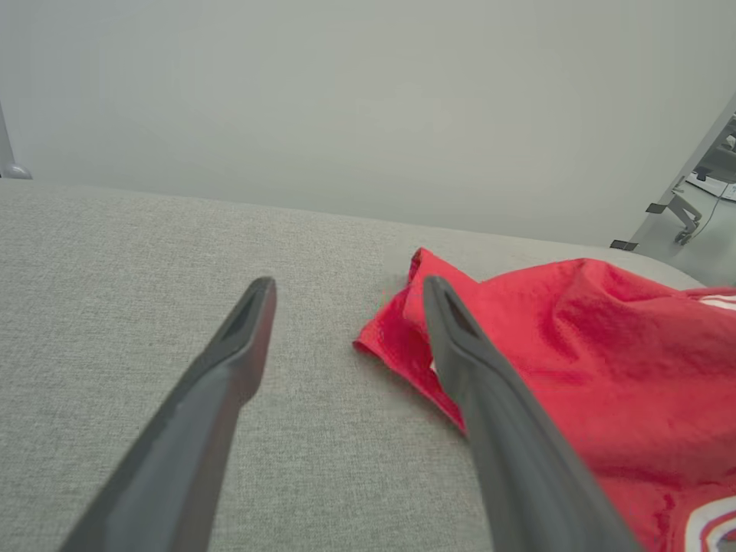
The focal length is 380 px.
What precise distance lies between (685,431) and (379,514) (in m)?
0.181

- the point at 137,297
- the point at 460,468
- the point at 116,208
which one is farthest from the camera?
the point at 116,208

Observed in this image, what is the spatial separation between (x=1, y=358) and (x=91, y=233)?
5.17 inches

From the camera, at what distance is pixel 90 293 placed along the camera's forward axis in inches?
9.10

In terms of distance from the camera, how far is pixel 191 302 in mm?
248

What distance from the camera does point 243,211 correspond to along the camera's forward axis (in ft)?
1.271

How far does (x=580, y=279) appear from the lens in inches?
11.29

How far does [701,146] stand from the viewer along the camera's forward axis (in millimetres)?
703

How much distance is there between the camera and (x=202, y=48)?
0.484 metres

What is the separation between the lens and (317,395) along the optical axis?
8.66 inches

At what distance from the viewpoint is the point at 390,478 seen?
195 mm

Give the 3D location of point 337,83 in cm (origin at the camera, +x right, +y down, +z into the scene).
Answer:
(-4.5, -28.5, 54.1)

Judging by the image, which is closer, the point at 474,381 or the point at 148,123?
the point at 474,381

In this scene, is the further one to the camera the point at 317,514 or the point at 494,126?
the point at 494,126

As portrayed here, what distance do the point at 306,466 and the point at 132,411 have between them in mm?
93

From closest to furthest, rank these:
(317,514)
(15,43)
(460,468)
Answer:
(317,514), (460,468), (15,43)

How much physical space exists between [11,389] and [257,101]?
0.489 m

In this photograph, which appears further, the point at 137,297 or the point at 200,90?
the point at 200,90

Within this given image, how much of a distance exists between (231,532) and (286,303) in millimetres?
147

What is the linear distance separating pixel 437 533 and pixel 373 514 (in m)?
0.032

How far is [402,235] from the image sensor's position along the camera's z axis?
0.423m

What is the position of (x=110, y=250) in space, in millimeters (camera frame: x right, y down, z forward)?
(-198, -20, 269)

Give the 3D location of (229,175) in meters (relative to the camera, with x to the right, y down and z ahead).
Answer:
(-0.231, -0.169, 0.603)
